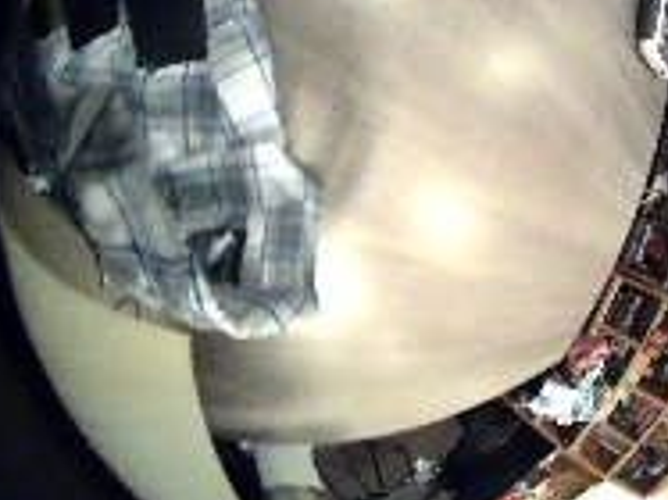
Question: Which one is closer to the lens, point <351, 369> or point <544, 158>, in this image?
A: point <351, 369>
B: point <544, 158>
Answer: B

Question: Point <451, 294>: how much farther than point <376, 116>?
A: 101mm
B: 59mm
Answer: A

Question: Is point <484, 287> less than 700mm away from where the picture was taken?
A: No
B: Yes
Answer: B

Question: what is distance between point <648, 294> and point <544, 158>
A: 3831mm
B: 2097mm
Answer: B

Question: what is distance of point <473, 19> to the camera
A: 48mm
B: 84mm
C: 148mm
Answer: C

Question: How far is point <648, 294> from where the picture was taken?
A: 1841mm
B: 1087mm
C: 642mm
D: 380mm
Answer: B

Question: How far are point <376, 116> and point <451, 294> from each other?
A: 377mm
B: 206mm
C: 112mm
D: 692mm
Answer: B

